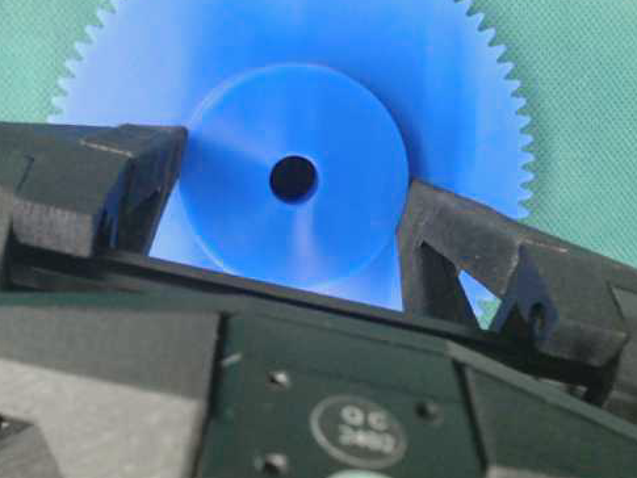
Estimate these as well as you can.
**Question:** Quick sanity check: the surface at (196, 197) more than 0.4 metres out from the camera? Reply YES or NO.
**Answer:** NO.

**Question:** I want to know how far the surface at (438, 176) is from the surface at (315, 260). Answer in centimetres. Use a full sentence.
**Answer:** The vector from the surface at (438, 176) to the surface at (315, 260) has a length of 4 centimetres.

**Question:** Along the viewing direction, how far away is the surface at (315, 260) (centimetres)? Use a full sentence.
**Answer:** In camera coordinates, the surface at (315, 260) has a depth of 20 centimetres.

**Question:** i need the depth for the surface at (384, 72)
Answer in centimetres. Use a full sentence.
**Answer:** The estimated depth of the surface at (384, 72) from the camera is 20 centimetres.

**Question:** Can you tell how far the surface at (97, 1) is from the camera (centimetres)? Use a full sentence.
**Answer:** The depth of the surface at (97, 1) is 20 centimetres.

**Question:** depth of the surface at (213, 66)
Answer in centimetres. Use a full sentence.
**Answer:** From the viewpoint of this photo, the surface at (213, 66) is 20 centimetres away.

